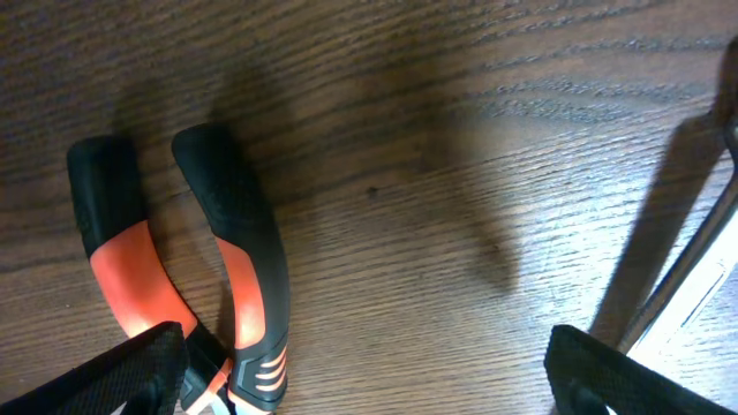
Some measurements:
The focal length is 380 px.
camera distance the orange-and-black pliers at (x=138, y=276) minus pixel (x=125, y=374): 3.5cm.
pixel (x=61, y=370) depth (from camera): 14.5cm.
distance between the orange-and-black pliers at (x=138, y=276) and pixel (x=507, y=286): 10.7cm.
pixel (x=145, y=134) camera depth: 10.4cm.
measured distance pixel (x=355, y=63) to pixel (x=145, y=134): 6.2cm.
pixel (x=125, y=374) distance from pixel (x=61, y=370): 10.7cm.
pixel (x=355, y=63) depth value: 9.1cm.
